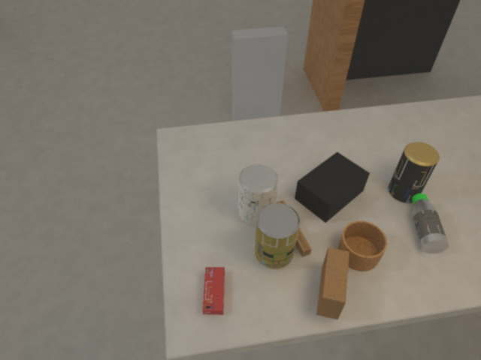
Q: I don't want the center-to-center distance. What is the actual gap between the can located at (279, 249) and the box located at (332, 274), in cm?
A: 5.5 centimeters
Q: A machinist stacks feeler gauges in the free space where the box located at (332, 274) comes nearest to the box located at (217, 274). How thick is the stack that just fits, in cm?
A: 15.8 centimeters
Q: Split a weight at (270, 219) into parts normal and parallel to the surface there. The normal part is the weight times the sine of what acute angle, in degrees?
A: 90 degrees
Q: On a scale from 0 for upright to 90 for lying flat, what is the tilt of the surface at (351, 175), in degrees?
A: 90 degrees
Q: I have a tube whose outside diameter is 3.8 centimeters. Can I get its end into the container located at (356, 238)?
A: yes
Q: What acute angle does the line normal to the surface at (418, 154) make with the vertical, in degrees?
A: 0 degrees
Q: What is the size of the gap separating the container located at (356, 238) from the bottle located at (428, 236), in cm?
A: 7.5 centimeters
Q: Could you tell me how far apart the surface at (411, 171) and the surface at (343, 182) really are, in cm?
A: 13.0 centimeters
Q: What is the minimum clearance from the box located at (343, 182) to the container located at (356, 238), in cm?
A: 4.7 centimeters
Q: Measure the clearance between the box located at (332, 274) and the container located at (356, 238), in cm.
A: 1.4 centimeters
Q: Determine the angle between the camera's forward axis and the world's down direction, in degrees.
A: 42 degrees
